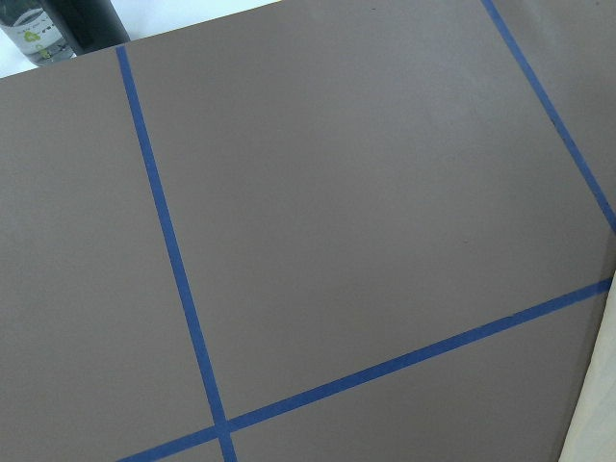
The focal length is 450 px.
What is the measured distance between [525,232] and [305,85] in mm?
261

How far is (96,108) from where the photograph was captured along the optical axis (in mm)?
456

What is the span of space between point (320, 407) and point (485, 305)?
0.171m

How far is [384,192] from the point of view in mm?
432

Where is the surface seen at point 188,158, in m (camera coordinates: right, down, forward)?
(-0.119, -0.074, 0.441)

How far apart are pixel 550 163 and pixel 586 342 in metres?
0.173

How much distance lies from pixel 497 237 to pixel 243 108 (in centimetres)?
27.9

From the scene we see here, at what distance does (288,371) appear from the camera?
38.3 centimetres

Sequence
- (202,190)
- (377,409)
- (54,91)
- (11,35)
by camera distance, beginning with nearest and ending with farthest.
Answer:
(377,409) < (202,190) < (54,91) < (11,35)

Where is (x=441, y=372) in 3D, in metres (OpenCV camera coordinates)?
(0.114, 0.119, 0.384)

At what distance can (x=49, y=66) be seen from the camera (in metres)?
0.470

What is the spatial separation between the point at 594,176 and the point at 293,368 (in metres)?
0.344

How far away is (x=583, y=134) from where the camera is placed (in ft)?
1.483

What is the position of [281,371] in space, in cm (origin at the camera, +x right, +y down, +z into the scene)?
(-2.3, 11.8, 38.3)

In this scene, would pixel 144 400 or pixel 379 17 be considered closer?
pixel 144 400

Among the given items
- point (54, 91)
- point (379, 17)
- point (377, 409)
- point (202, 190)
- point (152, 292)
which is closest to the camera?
point (377, 409)

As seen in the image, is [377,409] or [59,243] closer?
[377,409]

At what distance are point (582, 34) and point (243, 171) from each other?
1.312ft

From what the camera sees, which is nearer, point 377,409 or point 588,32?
point 377,409

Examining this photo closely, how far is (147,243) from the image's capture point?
0.416 metres

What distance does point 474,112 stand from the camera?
45.8 centimetres

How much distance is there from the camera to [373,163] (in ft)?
1.446

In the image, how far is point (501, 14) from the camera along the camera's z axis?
19.45 inches
